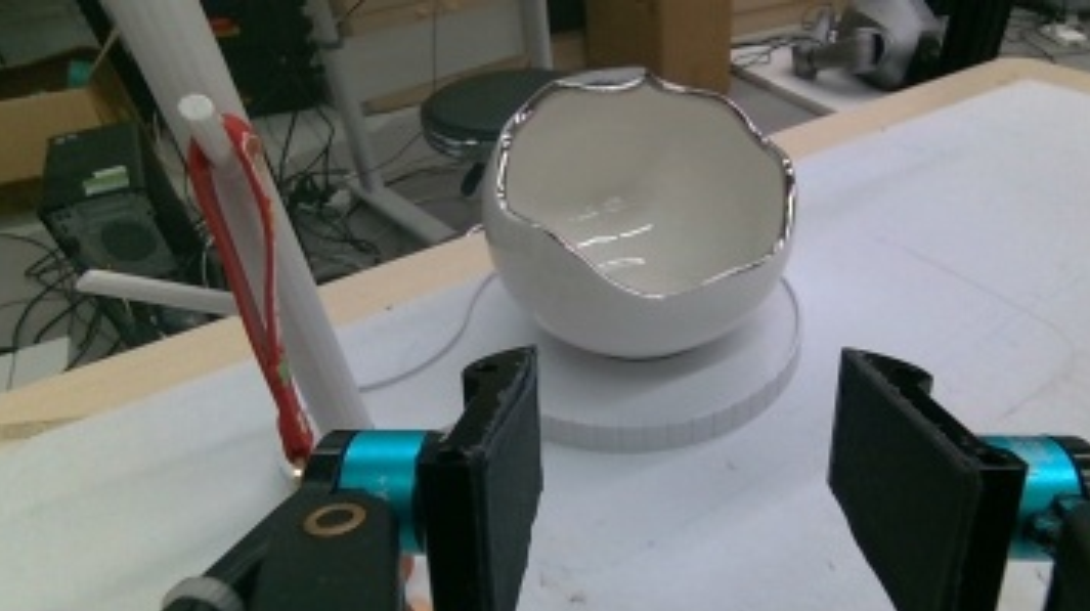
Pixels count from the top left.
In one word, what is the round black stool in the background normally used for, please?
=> Sitting
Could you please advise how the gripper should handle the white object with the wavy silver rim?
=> Please grip it gently and keep it steady, as it looks breakable and its glossy surface may be slippery.
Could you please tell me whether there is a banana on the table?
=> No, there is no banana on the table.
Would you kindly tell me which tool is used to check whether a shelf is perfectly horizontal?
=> A spirit level
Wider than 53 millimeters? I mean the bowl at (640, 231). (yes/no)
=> yes
